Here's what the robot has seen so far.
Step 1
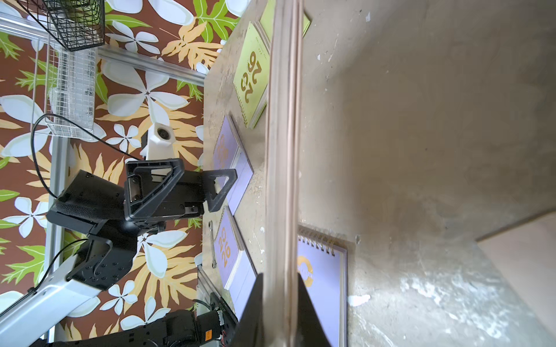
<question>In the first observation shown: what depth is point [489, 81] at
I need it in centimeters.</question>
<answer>The depth at point [489, 81] is 13.6 cm.</answer>
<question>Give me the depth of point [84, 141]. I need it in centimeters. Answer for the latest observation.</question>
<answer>From where the picture was taken, point [84, 141] is about 63.0 cm away.</answer>
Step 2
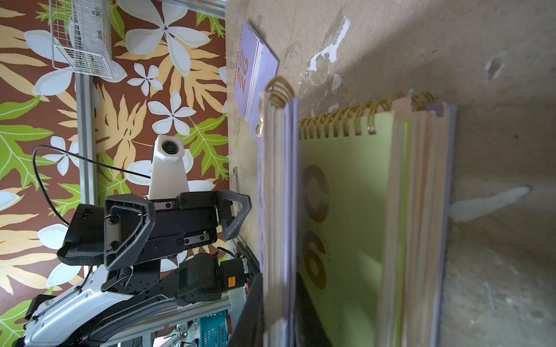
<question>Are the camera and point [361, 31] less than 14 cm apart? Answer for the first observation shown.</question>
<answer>no</answer>
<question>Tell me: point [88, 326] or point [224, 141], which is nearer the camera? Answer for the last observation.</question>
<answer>Of point [88, 326] and point [224, 141], nearest the camera position is point [88, 326].</answer>
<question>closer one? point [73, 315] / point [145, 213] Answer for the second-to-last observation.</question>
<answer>Depth-wise, of point [73, 315] and point [145, 213], the nearer is point [145, 213].</answer>
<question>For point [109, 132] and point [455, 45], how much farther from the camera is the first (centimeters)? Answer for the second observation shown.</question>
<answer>Depth-wise, point [109, 132] exceeds point [455, 45] by 50.6 cm.</answer>
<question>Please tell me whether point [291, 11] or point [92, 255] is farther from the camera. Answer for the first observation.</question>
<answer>Of the pair point [291, 11] and point [92, 255], the one farther out is point [92, 255].</answer>
